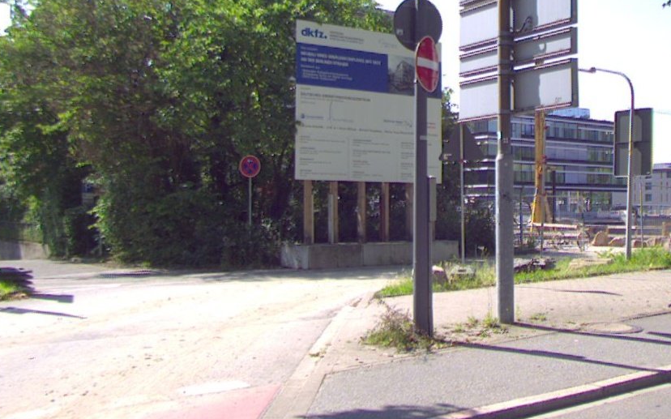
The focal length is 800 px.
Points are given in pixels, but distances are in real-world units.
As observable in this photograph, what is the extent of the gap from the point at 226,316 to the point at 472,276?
4.76m

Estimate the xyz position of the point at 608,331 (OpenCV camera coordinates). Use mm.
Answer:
(3189, 1371, 9134)

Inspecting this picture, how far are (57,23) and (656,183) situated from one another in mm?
16329

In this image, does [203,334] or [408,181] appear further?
[408,181]

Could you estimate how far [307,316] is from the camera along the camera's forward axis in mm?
10896

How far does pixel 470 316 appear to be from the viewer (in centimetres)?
1028

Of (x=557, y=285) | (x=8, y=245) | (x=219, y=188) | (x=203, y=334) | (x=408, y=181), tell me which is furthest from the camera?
(x=8, y=245)

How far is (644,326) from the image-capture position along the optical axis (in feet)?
30.6

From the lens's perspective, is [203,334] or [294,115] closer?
[203,334]

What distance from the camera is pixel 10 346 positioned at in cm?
860

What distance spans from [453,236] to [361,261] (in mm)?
5232

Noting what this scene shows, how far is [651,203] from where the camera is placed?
1973 centimetres

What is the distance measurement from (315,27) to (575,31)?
47.1ft

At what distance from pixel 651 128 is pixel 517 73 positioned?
9192mm

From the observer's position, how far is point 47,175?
32809 mm

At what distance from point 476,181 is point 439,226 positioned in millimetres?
3838

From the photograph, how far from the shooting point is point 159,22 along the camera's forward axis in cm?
2314

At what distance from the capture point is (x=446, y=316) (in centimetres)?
1039

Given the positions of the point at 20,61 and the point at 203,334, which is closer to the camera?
the point at 203,334

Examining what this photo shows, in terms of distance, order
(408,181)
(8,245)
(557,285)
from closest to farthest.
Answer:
(557,285) → (408,181) → (8,245)

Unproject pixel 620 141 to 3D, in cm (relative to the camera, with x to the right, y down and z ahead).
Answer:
(665, -153, 1811)

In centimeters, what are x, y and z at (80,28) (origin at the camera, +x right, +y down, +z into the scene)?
(-690, -476, 2296)

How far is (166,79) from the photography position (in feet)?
72.2
